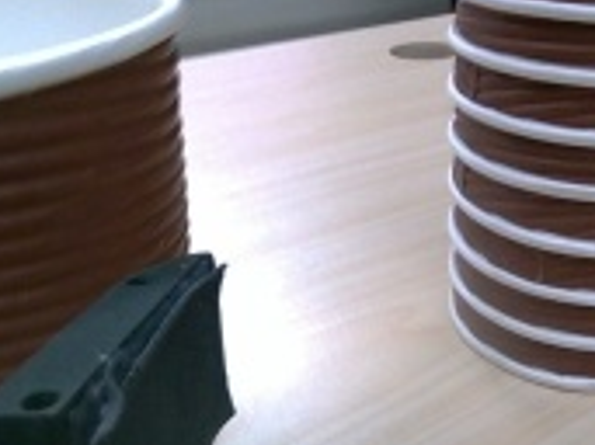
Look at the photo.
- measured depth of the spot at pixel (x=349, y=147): 37 centimetres
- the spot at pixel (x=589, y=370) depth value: 19 centimetres
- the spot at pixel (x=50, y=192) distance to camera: 11 centimetres
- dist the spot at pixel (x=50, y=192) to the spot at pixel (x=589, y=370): 14 centimetres
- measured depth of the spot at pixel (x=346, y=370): 21 centimetres
